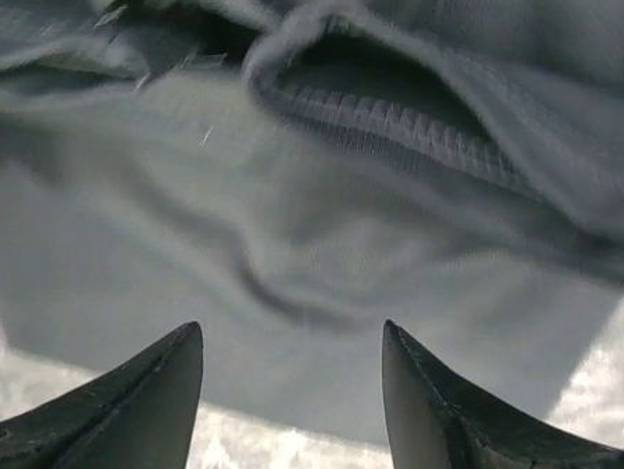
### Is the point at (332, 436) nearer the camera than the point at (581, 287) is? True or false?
False.

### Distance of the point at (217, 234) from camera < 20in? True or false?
True.

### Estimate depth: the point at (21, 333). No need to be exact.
About 10in.

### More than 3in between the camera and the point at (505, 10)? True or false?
True.

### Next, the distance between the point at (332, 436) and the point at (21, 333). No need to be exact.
About 6in.

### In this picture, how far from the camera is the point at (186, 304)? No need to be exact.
About 9in.

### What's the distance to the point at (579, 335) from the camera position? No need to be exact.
About 7in.

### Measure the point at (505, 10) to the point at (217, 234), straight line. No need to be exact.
About 5in.

